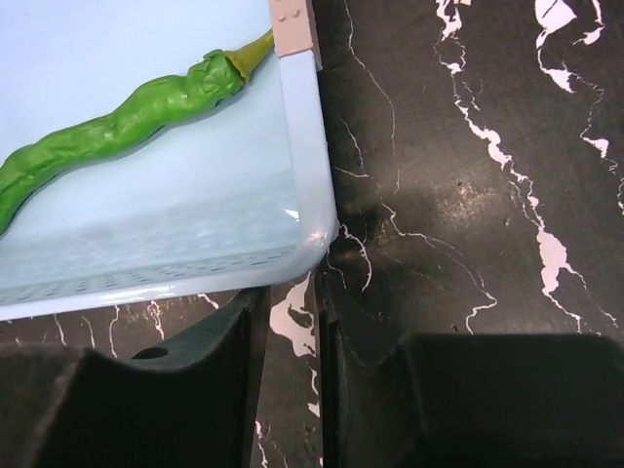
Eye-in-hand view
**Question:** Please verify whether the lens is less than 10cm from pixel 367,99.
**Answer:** no

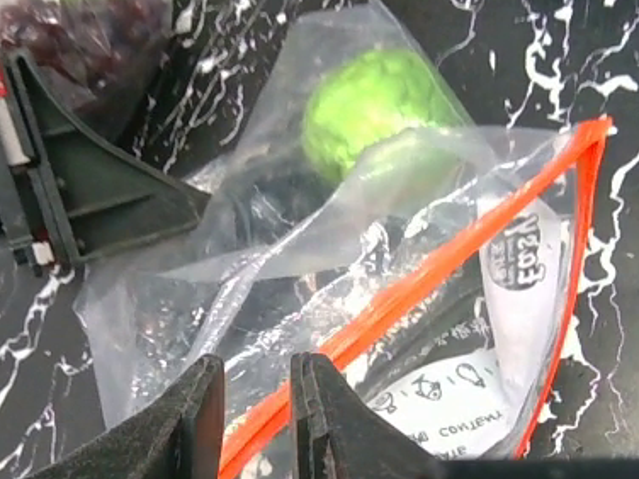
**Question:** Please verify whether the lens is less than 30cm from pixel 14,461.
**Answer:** no

